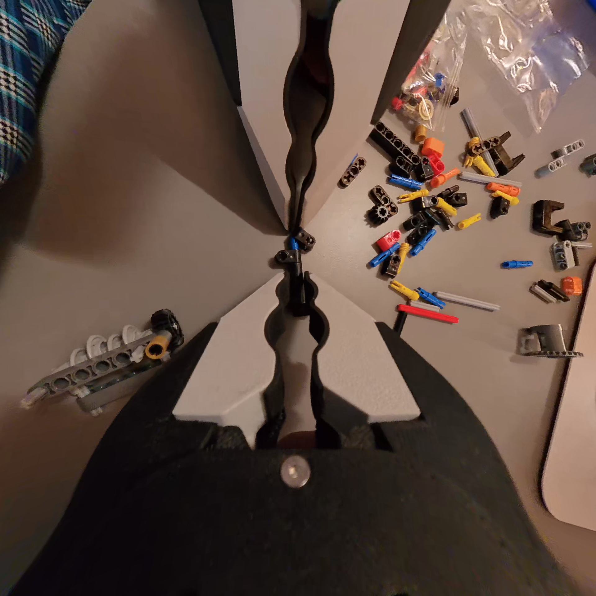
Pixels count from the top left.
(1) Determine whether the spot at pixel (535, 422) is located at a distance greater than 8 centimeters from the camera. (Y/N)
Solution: Y
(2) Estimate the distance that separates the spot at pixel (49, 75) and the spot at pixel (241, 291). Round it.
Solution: 15 centimeters
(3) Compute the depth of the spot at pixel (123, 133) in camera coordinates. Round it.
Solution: 14 centimeters
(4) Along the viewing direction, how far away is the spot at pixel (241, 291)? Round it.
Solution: 15 centimeters
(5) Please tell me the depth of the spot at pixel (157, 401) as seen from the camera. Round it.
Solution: 7 centimeters
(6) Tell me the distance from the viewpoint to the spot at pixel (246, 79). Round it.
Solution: 10 centimeters
